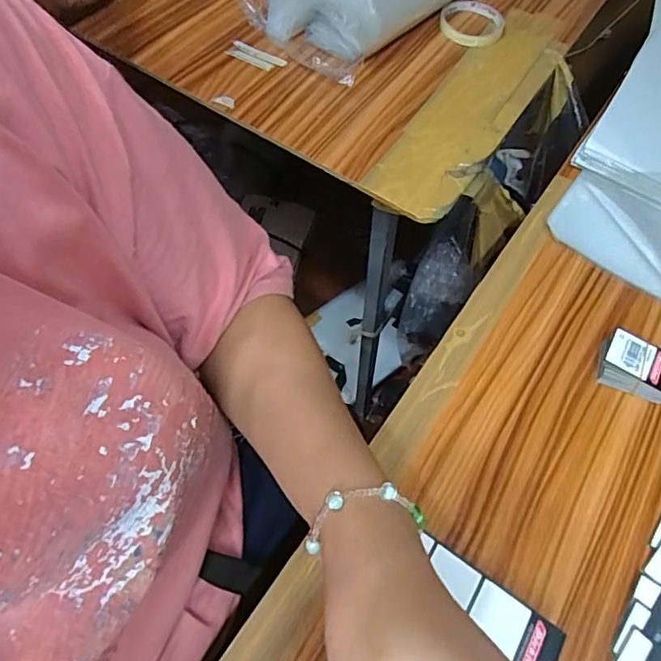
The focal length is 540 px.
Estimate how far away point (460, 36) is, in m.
0.69
